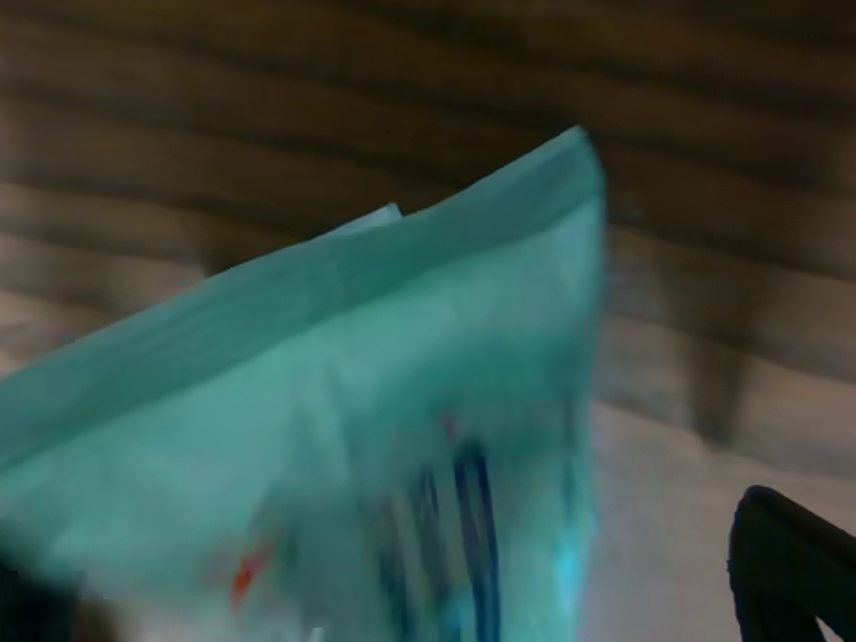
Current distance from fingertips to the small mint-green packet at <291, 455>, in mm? 40 mm
